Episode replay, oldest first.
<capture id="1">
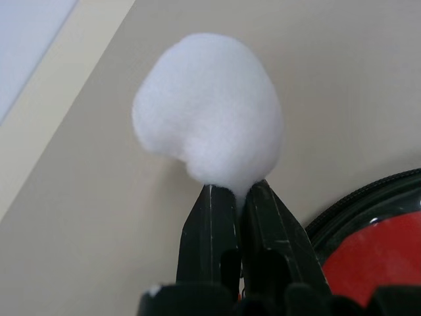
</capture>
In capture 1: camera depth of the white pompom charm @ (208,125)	2.9 inches
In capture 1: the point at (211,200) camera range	2.7 inches
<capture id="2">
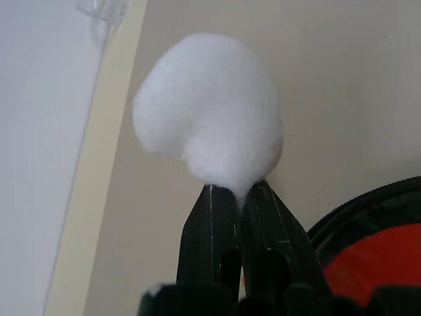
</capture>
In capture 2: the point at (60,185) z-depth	20.4 inches
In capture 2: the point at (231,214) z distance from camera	2.6 inches
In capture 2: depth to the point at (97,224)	15.3 inches
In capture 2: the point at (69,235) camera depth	19.6 inches
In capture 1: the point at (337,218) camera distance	4.9 inches
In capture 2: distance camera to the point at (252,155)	2.8 inches
